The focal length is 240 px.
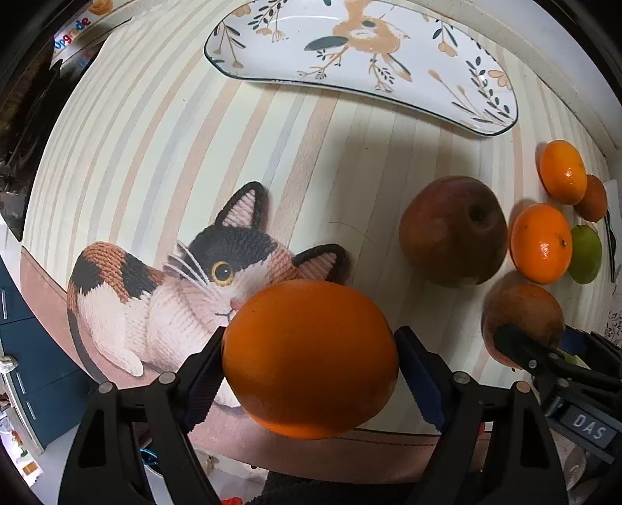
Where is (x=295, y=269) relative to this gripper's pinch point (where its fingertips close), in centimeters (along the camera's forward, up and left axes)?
(1.2, 3.1, 1.0)

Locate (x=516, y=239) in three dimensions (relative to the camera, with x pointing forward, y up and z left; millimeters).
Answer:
(126, 18, -150)

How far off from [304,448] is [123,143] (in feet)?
0.990

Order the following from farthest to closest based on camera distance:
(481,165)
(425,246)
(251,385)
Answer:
(481,165), (425,246), (251,385)

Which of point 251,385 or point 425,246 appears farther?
point 425,246

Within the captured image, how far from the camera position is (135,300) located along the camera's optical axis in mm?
146

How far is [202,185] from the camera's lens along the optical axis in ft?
0.471

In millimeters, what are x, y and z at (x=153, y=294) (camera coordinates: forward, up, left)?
(145, -23, 115)

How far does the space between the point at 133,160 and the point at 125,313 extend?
12.8cm

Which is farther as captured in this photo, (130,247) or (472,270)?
(130,247)

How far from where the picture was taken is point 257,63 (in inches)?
5.14

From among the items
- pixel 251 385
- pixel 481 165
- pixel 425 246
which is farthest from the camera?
pixel 481 165

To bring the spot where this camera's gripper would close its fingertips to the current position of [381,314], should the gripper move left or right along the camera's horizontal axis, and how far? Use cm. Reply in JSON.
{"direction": "right", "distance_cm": 3.0}

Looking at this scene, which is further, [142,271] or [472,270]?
[142,271]

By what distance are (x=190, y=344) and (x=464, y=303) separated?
0.195 m

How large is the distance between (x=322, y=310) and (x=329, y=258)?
0.201 feet

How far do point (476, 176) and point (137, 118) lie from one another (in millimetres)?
294

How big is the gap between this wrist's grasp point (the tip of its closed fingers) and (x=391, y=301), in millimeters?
52

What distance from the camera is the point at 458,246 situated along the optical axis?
0.092 meters

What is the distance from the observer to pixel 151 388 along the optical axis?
5.8 cm

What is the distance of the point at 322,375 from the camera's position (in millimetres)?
75

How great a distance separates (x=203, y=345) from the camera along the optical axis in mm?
145

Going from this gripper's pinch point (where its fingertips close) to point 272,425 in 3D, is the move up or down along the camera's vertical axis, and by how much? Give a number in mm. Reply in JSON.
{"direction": "down", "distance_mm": 30}

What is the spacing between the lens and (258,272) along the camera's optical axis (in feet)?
0.471

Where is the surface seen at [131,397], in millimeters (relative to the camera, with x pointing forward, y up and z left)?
(54, -46, 62)

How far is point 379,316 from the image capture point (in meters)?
0.095

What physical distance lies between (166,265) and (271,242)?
0.256 feet
